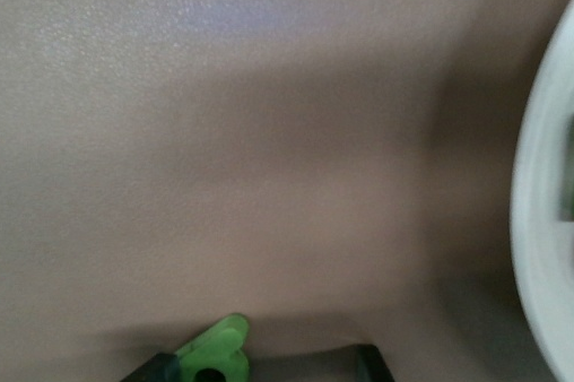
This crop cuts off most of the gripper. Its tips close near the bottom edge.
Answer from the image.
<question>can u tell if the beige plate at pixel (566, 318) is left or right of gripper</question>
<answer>right</answer>
